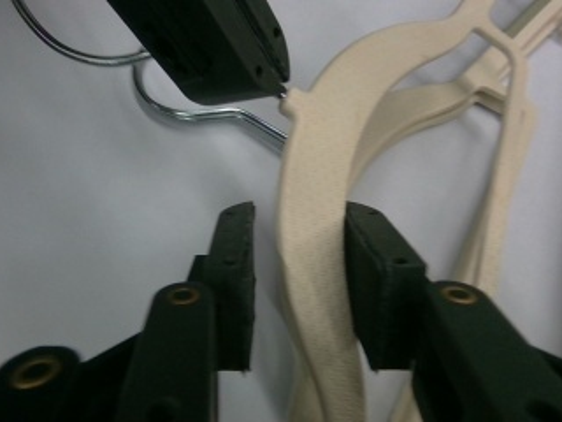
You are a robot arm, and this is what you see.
- nearer of point (504, 236) and point (320, 189): point (320, 189)
- point (302, 118) observed depth: 10.1 centimetres
- point (399, 241) depth value: 7.5 centimetres
- distance between point (343, 324) and point (320, 189): 2.9 centimetres
